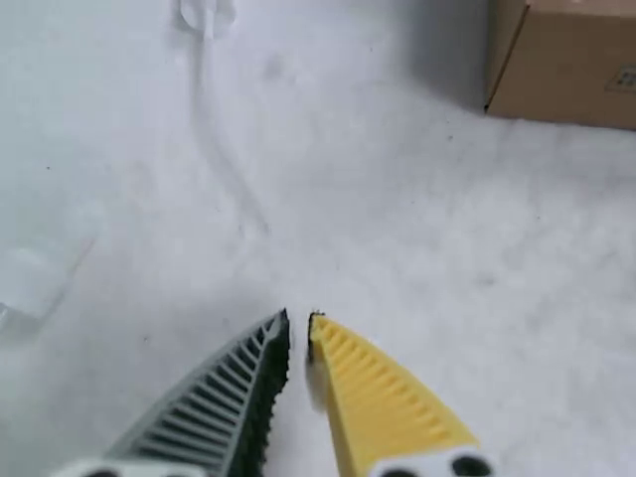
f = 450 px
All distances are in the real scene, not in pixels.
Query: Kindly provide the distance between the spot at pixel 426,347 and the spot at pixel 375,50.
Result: Approximately 0.145 meters.
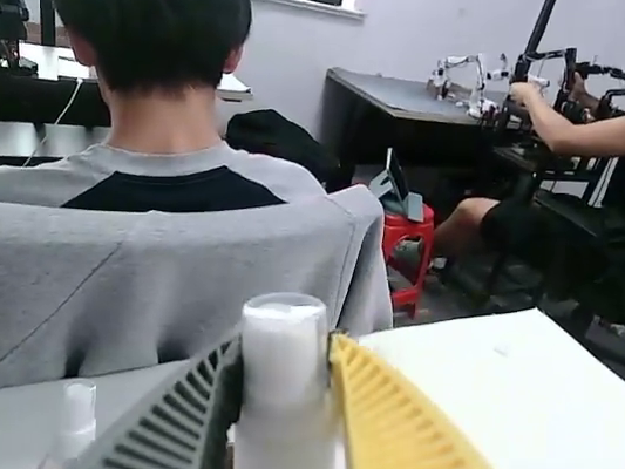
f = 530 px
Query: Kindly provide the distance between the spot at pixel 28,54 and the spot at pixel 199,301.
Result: Approximately 0.924 meters.
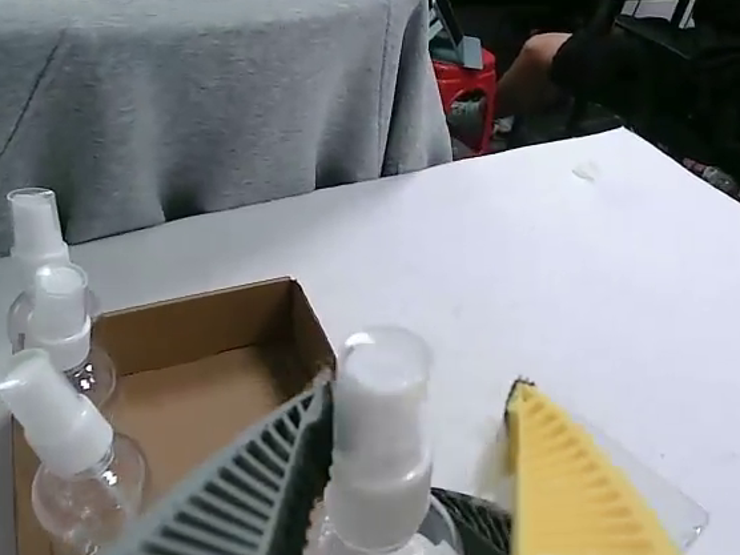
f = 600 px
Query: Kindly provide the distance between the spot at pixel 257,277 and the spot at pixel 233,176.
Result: Approximately 0.097 meters.
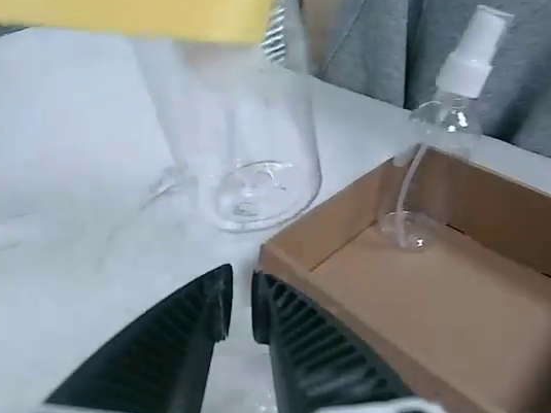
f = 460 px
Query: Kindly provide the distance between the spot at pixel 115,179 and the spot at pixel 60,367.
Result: Approximately 0.157 meters.
